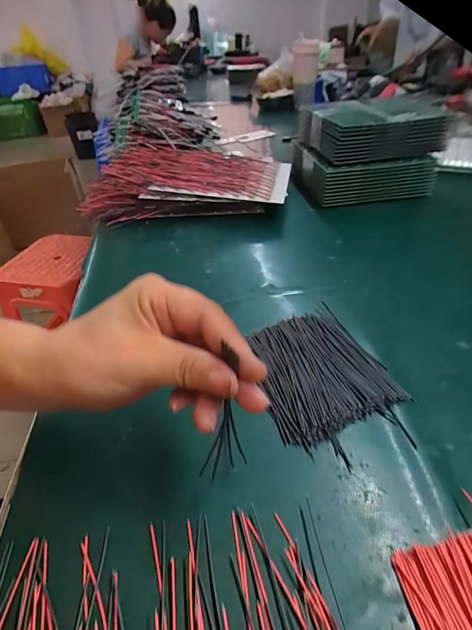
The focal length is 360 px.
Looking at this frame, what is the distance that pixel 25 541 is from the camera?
8.90 inches

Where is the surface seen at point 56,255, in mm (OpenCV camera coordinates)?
(-576, -190, 1159)

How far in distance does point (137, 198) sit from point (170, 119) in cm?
31.3

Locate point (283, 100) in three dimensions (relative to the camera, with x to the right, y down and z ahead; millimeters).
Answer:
(157, -712, 1196)

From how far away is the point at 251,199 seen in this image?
1.867 ft

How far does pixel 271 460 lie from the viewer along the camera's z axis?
0.26 m

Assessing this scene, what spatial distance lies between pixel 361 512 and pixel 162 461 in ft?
0.45

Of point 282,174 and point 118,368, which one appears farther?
point 282,174

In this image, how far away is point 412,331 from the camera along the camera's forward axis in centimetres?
36.0

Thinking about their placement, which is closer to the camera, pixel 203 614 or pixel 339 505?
pixel 203 614

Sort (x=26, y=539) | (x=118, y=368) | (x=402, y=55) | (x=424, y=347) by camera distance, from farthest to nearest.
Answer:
(x=402, y=55) → (x=424, y=347) → (x=26, y=539) → (x=118, y=368)

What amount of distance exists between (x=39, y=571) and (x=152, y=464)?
0.278 ft

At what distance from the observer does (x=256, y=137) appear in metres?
1.03

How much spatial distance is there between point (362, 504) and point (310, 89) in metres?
1.32

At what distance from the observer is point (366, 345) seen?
1.128 ft

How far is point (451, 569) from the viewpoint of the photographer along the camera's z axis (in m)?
0.20

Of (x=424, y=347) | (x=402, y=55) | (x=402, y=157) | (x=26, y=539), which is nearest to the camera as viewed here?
(x=26, y=539)

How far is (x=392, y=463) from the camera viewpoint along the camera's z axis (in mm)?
253

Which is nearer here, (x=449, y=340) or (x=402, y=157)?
(x=449, y=340)

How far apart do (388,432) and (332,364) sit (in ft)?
0.24

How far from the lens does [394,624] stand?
0.617 ft

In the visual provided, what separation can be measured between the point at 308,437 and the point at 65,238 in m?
1.21

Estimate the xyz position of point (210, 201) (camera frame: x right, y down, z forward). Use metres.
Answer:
(-0.040, -0.183, 0.582)
